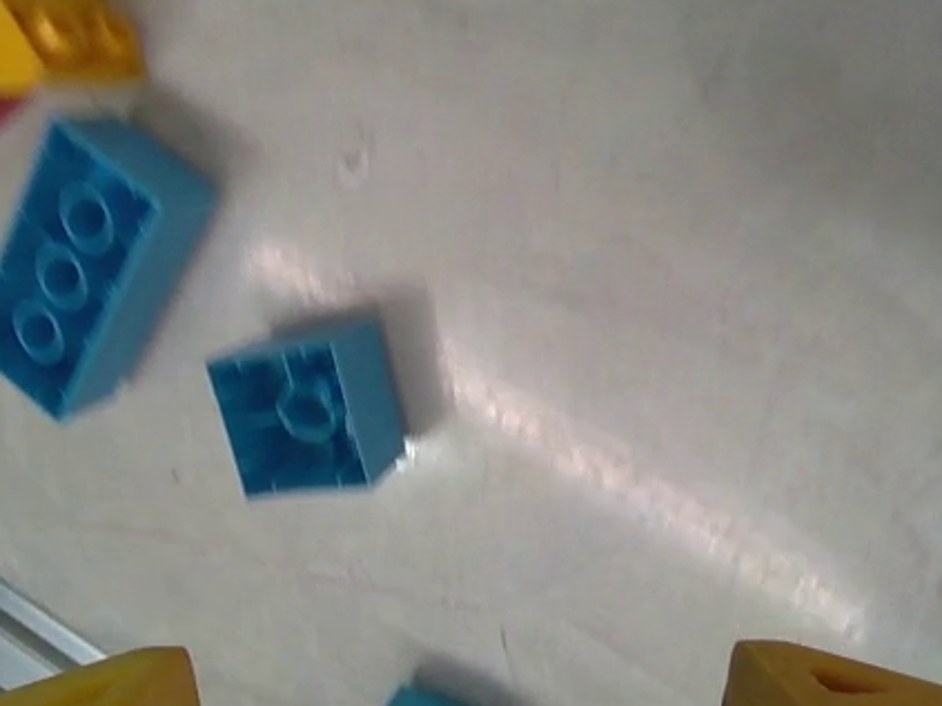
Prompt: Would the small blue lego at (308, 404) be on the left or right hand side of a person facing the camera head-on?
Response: Right.

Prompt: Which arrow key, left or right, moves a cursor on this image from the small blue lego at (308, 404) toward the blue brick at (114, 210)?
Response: Left.

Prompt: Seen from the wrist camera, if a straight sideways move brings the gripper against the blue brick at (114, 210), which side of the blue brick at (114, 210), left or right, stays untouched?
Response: Left.

